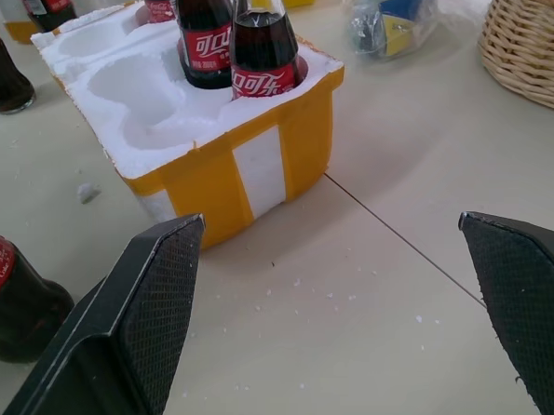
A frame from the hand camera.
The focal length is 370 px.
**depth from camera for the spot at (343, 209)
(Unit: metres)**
~0.315 metres

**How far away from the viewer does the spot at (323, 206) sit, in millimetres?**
~319 millimetres

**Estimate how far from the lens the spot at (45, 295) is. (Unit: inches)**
~9.3 inches

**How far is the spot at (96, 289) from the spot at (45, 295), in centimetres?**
~21.3 centimetres

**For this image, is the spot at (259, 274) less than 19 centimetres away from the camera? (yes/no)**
no

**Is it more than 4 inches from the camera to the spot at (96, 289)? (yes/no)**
no

